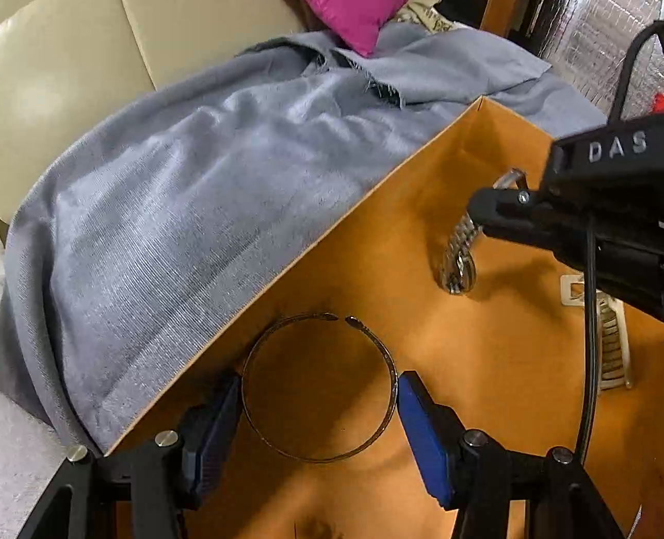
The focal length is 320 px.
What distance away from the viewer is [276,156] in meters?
0.232

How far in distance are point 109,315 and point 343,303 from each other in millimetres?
143

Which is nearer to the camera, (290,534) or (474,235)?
(290,534)

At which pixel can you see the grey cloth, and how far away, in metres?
(189,210), 0.194 metres

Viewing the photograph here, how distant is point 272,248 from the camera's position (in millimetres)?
188

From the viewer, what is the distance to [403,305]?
170mm

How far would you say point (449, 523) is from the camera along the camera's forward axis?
106 mm

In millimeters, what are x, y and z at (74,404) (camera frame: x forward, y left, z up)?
(136, 162, -81)

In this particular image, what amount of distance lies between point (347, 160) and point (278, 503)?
240 millimetres

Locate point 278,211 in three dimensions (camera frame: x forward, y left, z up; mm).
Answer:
(202, 35, 38)

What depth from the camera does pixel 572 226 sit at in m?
0.102

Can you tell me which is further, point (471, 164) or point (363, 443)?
point (471, 164)

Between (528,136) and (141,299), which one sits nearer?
(141,299)

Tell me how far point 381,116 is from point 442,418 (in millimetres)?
311

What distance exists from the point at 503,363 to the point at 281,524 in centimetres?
14.1

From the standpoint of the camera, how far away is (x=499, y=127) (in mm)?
222

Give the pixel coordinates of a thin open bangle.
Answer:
[261,432]

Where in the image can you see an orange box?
[421, 272]

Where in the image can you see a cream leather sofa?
[59,71]

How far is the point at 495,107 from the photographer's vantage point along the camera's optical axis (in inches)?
8.35

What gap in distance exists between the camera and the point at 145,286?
0.166 m
